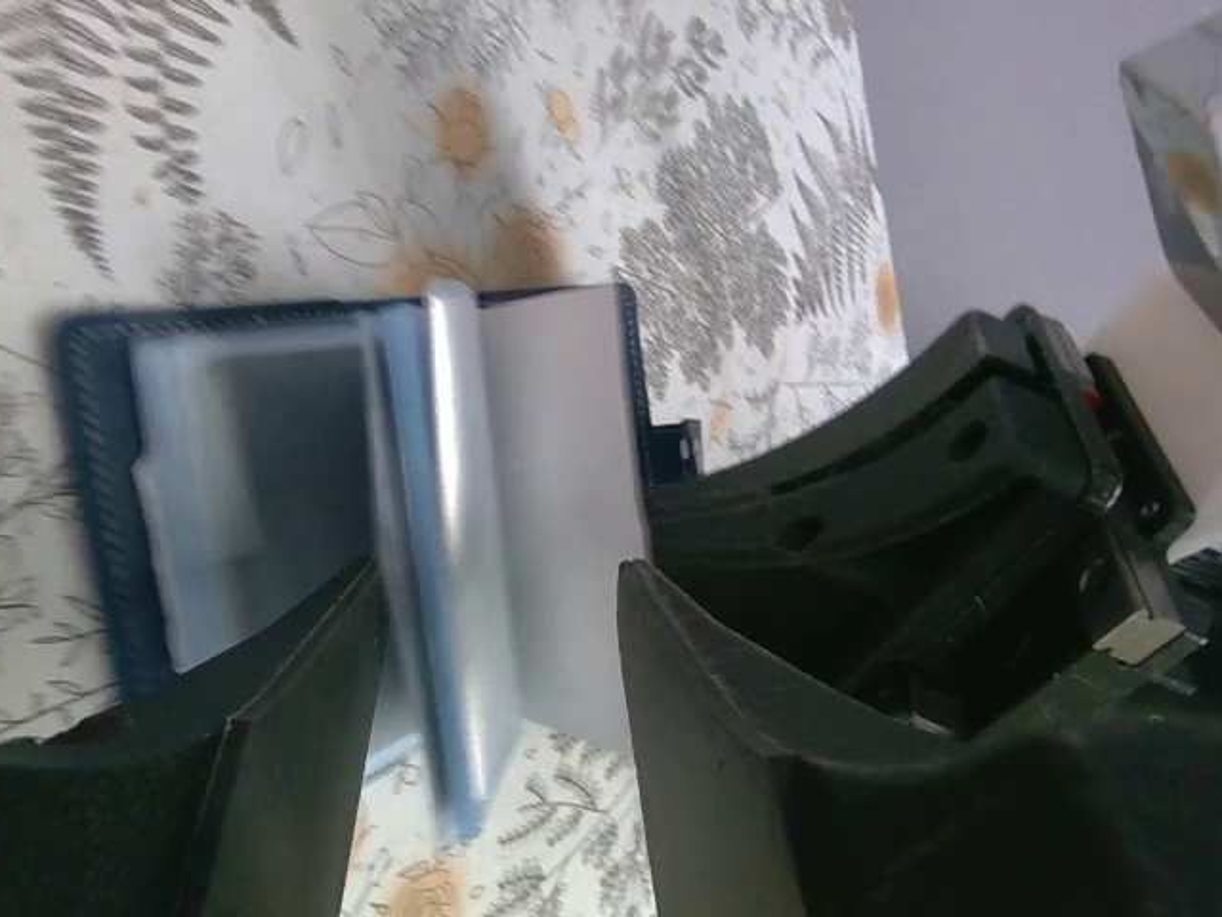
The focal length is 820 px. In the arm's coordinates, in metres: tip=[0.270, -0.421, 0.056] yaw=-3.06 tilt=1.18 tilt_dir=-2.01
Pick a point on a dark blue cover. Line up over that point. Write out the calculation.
Dark blue cover: pixel (92, 342)
Spot straight below the gripper: (434, 566)
Error right in the image ≈ -0.054 m
Error up in the image ≈ 0.039 m
Image right, in the arm's axes = (cos(yaw), sin(yaw)) = (cos(-3.06), sin(-3.06)) = (-0.997, -0.082)
Image up, in the arm's axes = (-sin(yaw), cos(yaw)) = (0.082, -0.997)
Move = error right × image right + error up × image up = -0.054 × (-0.997, -0.082) + 0.039 × (0.082, -0.997) = (0.057, -0.034) m
New position = tip + move = (0.270, -0.421) + (0.057, -0.034) = (0.327, -0.455) m
Length of the move = √(0.057² + (-0.034)²) = 0.066 m
Lined up to begin with (within 0.02 m)? 0.066 ≥ 0.02, so no
